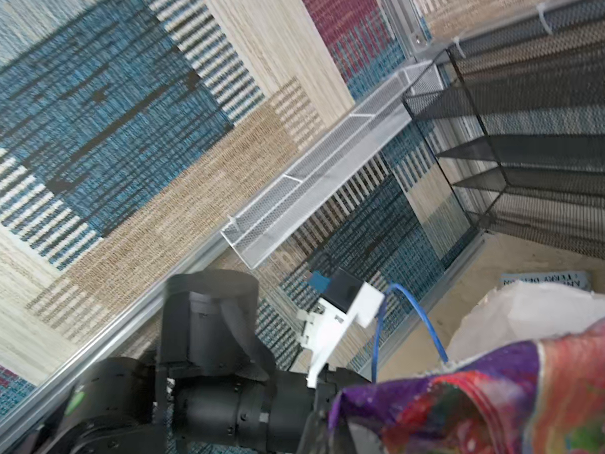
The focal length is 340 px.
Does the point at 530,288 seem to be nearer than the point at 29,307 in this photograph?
Yes

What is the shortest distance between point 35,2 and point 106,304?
1.259 ft

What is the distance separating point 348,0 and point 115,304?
0.616m

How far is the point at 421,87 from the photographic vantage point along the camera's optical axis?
580mm

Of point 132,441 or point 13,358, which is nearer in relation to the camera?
point 132,441

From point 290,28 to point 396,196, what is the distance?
35.7 centimetres

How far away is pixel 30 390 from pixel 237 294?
19.42 inches

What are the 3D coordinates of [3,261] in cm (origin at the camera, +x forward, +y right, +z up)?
(48.5, -40.3, -4.5)

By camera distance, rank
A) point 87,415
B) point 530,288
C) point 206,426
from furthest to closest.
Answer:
1. point 530,288
2. point 206,426
3. point 87,415

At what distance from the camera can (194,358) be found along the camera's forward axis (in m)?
0.237

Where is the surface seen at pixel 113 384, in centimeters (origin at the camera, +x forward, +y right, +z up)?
(24.8, -13.5, -10.7)

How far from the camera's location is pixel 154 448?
0.755ft

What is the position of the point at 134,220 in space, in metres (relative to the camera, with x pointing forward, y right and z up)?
(0.536, -0.255, 0.009)

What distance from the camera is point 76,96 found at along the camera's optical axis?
0.485 meters

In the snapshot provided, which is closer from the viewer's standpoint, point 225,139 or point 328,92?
point 225,139

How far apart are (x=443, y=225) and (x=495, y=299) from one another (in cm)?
51.5

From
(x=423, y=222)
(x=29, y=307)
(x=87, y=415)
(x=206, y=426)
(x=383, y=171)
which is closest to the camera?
(x=87, y=415)

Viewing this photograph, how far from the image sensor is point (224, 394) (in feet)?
0.828

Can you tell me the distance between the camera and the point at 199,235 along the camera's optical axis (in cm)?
57.6

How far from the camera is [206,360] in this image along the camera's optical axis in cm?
23.9

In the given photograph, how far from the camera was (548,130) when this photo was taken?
1.821ft

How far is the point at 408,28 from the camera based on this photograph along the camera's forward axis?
0.630 meters

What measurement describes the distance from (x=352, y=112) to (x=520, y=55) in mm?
266
